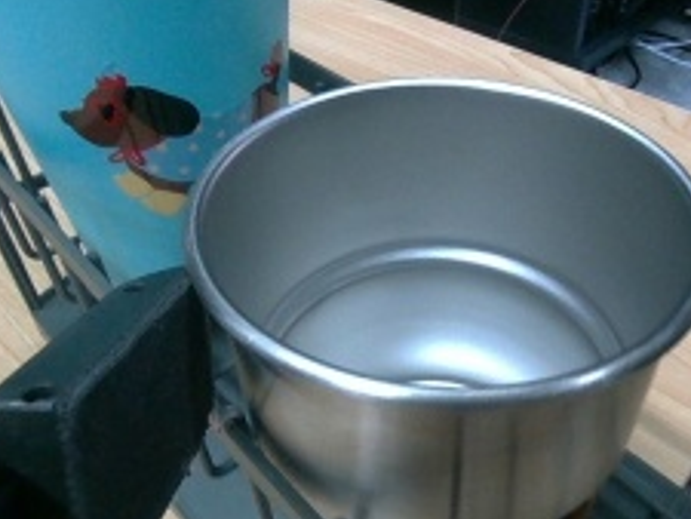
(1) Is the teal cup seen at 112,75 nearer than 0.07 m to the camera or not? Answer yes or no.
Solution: no
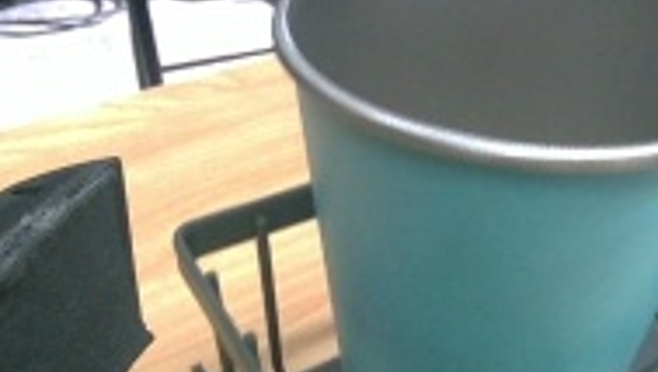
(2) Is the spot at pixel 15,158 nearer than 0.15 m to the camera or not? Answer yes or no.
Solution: no
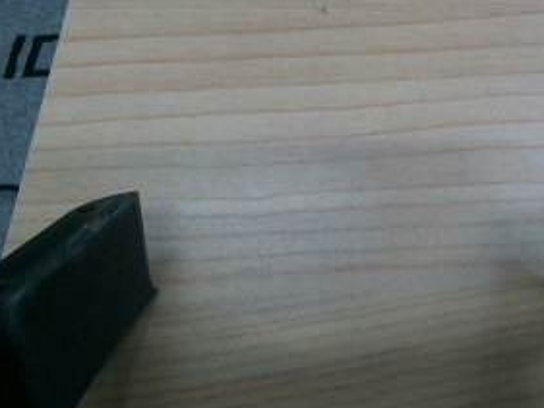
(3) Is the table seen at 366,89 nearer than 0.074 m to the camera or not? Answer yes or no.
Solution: no
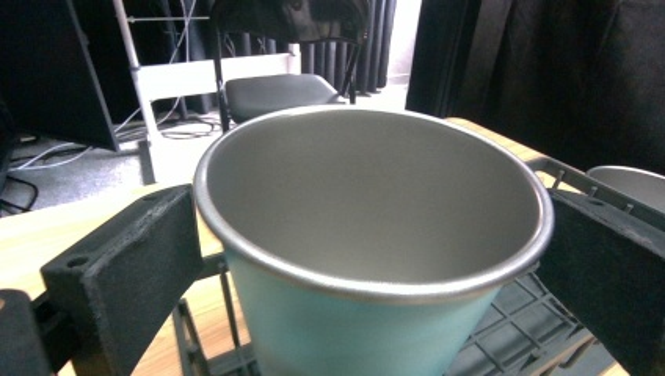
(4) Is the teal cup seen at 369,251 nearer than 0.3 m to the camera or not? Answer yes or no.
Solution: yes
